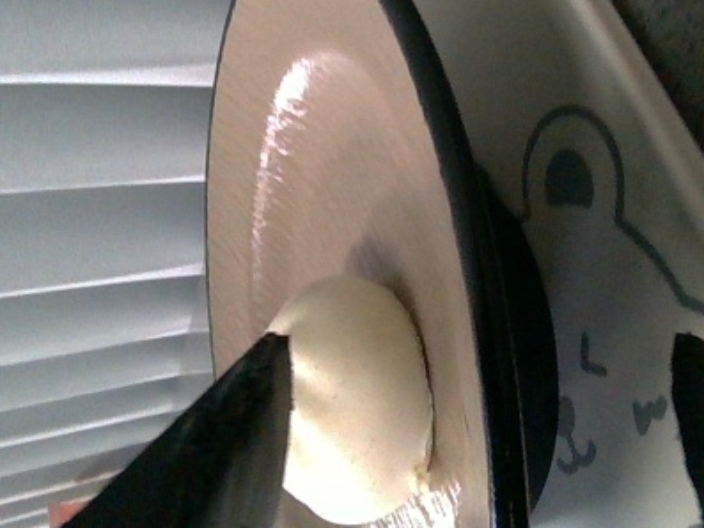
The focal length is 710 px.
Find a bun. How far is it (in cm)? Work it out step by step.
Pixel: (359, 403)
Edges: (341, 275), (367, 524)
Apparent size = √((367 − 341)² + (524 − 275)²) = 250 px
True size ≈ 5.7 cm
Distance from the camera = focal length × true size ÷ apparent size = 710 × 5.7 ÷ 250 = 16.2 cm
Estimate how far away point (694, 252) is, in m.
0.119
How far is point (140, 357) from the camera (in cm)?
83.4
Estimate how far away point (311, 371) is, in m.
0.153
